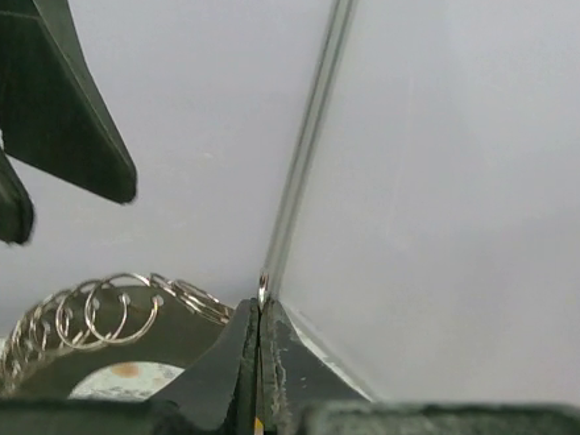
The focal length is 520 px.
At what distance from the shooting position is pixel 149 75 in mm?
768

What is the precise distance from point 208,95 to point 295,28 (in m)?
0.188

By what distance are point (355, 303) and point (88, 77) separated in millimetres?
776

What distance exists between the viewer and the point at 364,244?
87.4 cm

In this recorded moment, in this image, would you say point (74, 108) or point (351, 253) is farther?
point (351, 253)

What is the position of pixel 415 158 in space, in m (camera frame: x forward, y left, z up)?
(0.789, -0.188, 0.087)

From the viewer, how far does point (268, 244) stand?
1.035 m

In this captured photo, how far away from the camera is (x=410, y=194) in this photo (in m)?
0.798

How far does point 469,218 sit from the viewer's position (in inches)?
28.25

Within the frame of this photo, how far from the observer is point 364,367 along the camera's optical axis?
2.867 feet

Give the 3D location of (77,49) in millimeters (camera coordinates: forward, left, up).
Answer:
(162, 67, 53)

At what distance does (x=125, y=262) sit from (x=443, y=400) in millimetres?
552

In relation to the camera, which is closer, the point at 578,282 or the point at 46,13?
the point at 46,13

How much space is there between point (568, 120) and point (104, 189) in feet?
1.984

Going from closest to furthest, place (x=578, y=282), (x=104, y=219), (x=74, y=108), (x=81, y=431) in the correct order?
1. (x=81, y=431)
2. (x=74, y=108)
3. (x=578, y=282)
4. (x=104, y=219)

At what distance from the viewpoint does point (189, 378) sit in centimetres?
8.7

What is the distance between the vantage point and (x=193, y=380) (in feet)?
0.282

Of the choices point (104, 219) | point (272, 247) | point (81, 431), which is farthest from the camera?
point (272, 247)

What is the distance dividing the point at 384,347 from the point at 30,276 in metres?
0.573

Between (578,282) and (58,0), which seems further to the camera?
(578,282)

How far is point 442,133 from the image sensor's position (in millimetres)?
753

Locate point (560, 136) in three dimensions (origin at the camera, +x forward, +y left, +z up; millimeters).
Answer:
(624, -317, 94)

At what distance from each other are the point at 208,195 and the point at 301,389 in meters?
0.843
